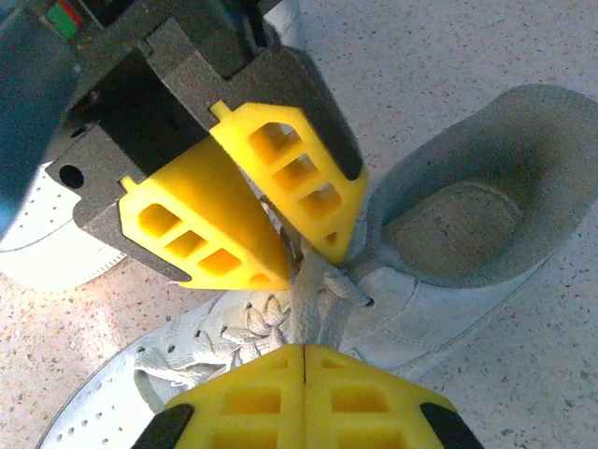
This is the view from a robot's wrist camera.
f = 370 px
does point (545, 128) sit further than 30cm away from the lens
no
does point (404, 29) sit further than 67cm away from the lens
no
does point (295, 45) sit further than 20cm away from the lens
yes
does point (365, 107) sit further than 18cm away from the lens
yes
does point (379, 383) sit further than 3cm away from the lens
yes
does point (225, 278) sit further than 20cm away from the lens
no
